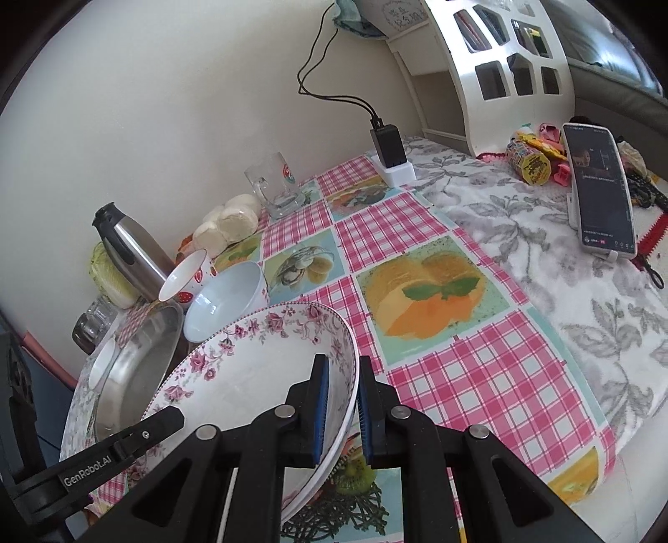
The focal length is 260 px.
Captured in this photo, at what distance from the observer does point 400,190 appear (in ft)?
1.185

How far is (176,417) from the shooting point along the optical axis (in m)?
0.142

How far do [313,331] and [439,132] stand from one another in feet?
1.893

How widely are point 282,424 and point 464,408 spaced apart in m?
0.126

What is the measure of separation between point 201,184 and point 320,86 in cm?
39.8

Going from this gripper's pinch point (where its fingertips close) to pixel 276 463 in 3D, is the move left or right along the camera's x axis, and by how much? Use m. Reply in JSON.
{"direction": "left", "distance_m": 0.018}

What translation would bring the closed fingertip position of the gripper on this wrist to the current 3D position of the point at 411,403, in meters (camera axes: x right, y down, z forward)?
(0.049, 0.038, 0.032)

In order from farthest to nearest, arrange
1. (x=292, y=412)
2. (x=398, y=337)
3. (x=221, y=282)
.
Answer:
(x=221, y=282) > (x=398, y=337) > (x=292, y=412)

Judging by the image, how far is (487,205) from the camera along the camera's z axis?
0.863ft

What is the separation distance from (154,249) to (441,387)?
2.132 feet

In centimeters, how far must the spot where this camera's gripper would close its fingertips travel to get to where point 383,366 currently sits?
7.4

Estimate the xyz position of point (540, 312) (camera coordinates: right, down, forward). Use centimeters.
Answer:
(16.0, 1.4, 15.7)

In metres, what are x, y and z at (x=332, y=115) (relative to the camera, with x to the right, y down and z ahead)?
(-0.014, -0.450, 0.529)

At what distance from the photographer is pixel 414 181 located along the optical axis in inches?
14.70

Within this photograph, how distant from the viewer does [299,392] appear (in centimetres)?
9.3

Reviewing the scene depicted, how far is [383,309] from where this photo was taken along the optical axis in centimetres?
22.9

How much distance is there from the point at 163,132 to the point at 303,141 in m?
0.385

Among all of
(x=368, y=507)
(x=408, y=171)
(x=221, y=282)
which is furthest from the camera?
(x=408, y=171)

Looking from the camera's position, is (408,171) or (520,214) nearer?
(520,214)

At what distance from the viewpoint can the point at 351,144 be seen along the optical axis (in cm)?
58.5

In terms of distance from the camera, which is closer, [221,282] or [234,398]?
[234,398]

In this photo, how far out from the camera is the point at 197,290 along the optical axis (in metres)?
0.330

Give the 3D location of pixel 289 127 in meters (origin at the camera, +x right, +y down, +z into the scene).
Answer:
(-0.122, -0.415, 0.532)

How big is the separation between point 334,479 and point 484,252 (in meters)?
0.236

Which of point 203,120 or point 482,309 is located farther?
point 203,120

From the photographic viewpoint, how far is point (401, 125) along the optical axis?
56.4cm

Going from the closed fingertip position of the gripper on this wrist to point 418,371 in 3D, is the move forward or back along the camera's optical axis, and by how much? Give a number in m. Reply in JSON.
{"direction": "forward", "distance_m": 0.047}
